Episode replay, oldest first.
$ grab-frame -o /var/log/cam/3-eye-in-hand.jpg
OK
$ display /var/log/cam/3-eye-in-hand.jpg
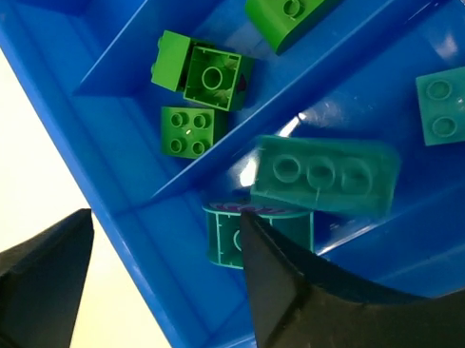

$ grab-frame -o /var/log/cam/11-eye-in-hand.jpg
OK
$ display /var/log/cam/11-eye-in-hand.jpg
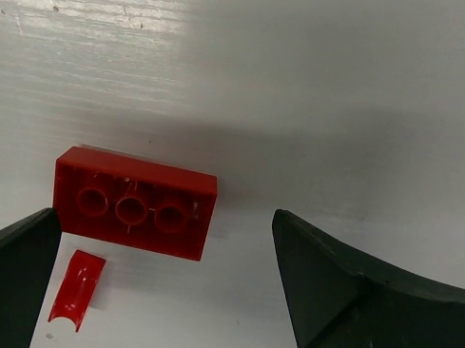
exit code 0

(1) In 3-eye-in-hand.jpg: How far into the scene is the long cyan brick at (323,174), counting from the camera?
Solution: Approximately 17.7 centimeters
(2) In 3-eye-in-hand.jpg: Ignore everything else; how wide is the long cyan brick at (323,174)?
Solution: Approximately 3.4 centimeters
